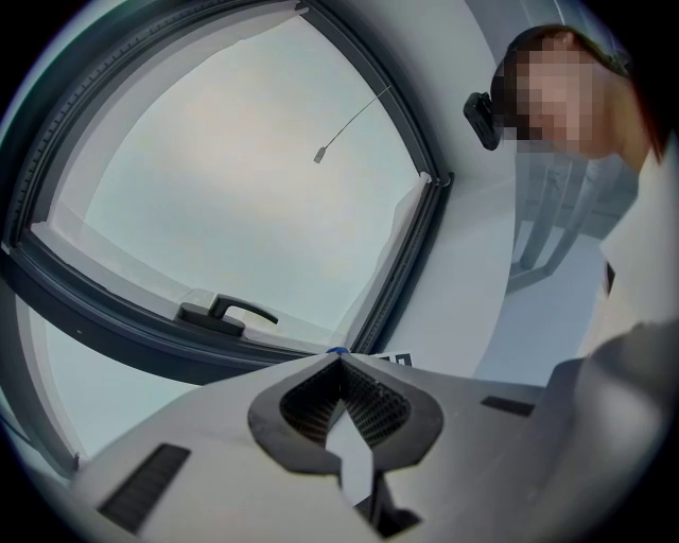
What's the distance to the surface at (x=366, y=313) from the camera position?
47.7 centimeters
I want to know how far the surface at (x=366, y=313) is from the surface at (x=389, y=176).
42.8 centimeters
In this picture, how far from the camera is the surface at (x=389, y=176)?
43.5 centimeters
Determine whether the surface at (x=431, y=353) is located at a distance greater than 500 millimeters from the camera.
no
